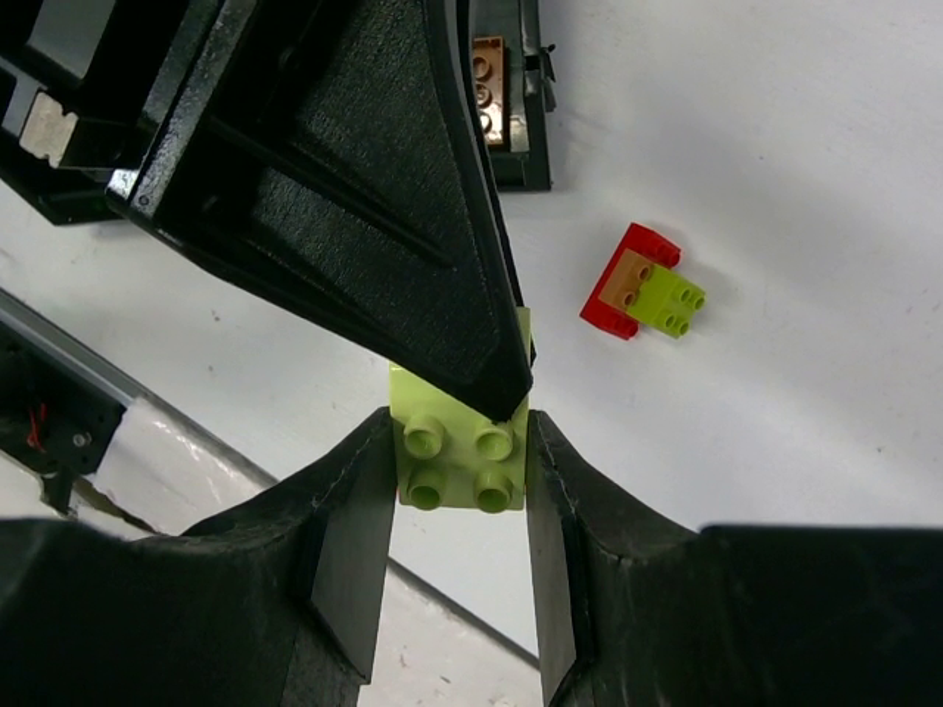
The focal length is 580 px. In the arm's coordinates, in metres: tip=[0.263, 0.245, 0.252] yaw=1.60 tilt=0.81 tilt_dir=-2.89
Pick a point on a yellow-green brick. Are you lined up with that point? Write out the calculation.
Yellow-green brick: pixel (458, 464)
Going straight down, the gripper lands at: (462, 422)
Gap right in the picture: about 0.003 m
Gap up in the picture: about -0.007 m
Picture right, in the arm's axes = (cos(yaw), sin(yaw)) = (cos(1.60), sin(1.60)) = (-0.029, 1.000)
Picture up, in the arm's axes = (-sin(yaw), cos(yaw)) = (-1.000, -0.029)
Move = gap right * picture right + gap up * picture up = 0.003 * (-0.029, 1.000) + (-0.007) * (-1.000, -0.029) = (0.007, 0.003) m
Target = tip + move = (0.263, 0.245) + (0.007, 0.003) = (0.270, 0.248) m
Length of the move = sqrt(0.007^2 + 0.003^2) = 0.008 m
Lined up (within 0.02 m)? 0.008 < 0.02, so yes
